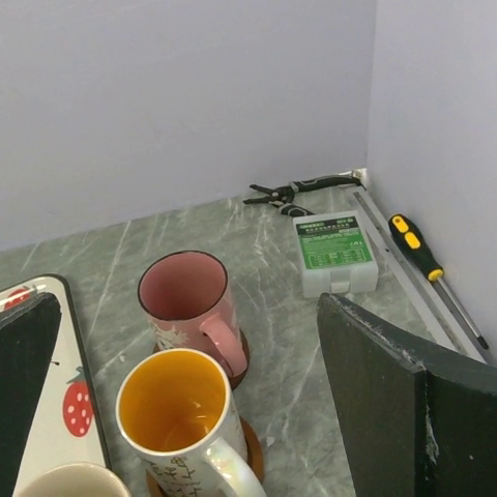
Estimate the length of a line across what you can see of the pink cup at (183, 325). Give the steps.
Actual span ≈ 7.5 cm
Edges: (156, 333), (234, 311)
Span in the image = √((234 − 156)² + (333 − 311)²) = 81 px
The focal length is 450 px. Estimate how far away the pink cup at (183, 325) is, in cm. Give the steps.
Depth = focal length × actual span / span in the image = 450 × 7.5 / 81 = 41.7 cm
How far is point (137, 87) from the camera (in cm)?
57.6
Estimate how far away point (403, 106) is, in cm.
54.5
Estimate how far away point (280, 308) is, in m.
0.539
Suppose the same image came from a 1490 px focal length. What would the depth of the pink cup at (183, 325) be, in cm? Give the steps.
Depth = focal length × actual span / span in the image = 1490 × 7.5 / 81 = 138.0 cm
